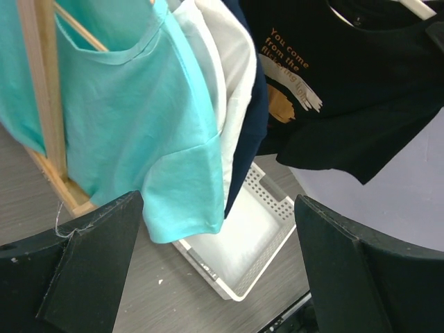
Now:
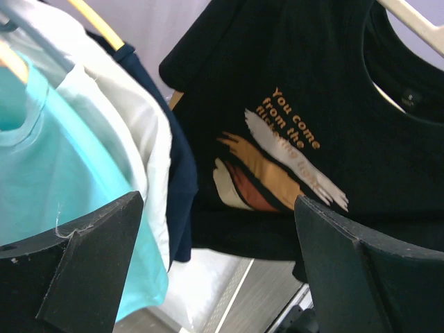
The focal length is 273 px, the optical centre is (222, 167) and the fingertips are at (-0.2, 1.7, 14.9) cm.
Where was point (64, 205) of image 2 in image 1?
[152, 124]
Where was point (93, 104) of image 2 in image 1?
[198, 32]
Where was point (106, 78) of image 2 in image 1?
[210, 11]
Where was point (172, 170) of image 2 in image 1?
[248, 109]
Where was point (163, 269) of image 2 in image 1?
[222, 204]
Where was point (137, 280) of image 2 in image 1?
[201, 205]
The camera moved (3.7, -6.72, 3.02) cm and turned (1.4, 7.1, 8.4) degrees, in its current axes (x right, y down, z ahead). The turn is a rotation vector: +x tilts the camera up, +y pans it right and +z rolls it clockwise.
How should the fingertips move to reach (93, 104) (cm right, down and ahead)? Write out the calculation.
Same point in image 1: (198, 32)
Lens distortion: small
Without the rotation = (198, 32) rotated by (-1.4, -7.1, -8.4) degrees = (145, 45)
Shift in y = 45 − 104 = -59 px
Pixels from centre = 45 − 167 = -122 px
Depth = (focal length × move down − pixels from centre × move ahead) ÷ shift = (273 × (-6.72) − (-122) × 3.02) ÷ (-59) = (-1834.56 − (-368.44)) ÷ (-59) = -1466.12 ÷ (-59) = 24.8 cm
Right of the camera ≈ -11.8 cm
Down from the camera ≈ -5.8 cm
From the fingertips = (right, down, depth) − fingertips = (-11.8, -5.8, 24.8) − (-0.2, 1.7, 14.9) = (-11.6, -7.5, 9.9) cm
Between the fingers? no
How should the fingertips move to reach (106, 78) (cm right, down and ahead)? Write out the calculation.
Same point in image 1: (210, 11)
Lens distortion: small
Without the rotation = (210, 11) rotated by (-1.4, -7.1, -8.4) degrees = (154, 23)
Shift in y = 23 − 78 = -55 px
Pixels from centre = 23 − 167 = -144 px
Depth = (focal length × move down − pixels from centre × move ahead) ÷ shift = (273 × (-6.72) − (-144) × 3.02) ÷ (-55) = (-1834.56 − (-434.88)) ÷ (-55) = -1399.68 ÷ (-55) = 25.4 cm
Right of the camera ≈ -10.9 cm
Down from the camera ≈ -8.5 cm
From the fingertips = (right, down, depth) − fingertips = (-10.9, -8.5, 25.4) − (-0.2, 1.7, 14.9) = (-10.7, -10.2, 10.5) cm
Between the fingers? no
